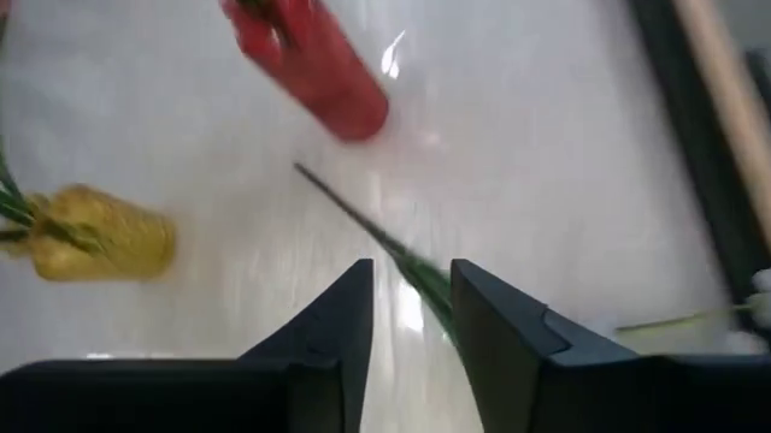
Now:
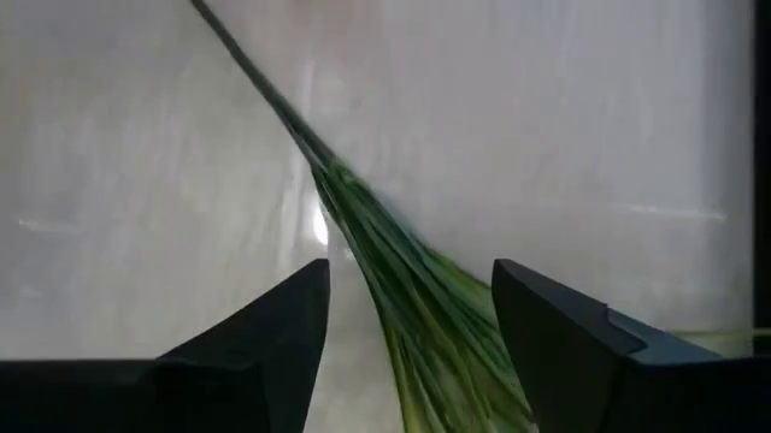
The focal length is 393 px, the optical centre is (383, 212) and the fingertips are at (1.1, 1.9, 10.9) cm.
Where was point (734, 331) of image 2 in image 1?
[708, 313]
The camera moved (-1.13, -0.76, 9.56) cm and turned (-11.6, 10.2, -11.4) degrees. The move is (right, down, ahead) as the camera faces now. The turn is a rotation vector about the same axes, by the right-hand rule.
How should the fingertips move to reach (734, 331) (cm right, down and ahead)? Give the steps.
Match in image 1: (708, 313)
Lens distortion: small
With the camera's turn undone = (708, 313) rotated by (11.6, -10.2, 11.4) degrees = (580, 271)
Parallax in x = 580 − 734 = -154 px
Pixels from centre = 580 − 383 = 197 px
Depth = (focal length × move right − pixels from centre × move ahead) / parallax = (393 × (-1.13) − 197 × 9.56) / (-154) = (-444.09 − 1883.32) / (-154) = -2327.41 / (-154) = 15.1 cm
Right of the camera ≈ 13.7 cm
Down from the camera ≈ 4.6 cm
Offset = (right, down, depth) − fingertips = (13.7, 4.6, 15.1) − (1.1, 1.9, 10.9) = (12.6, 2.7, 4.2) cm
Would the fingertips close on that exact spot? no
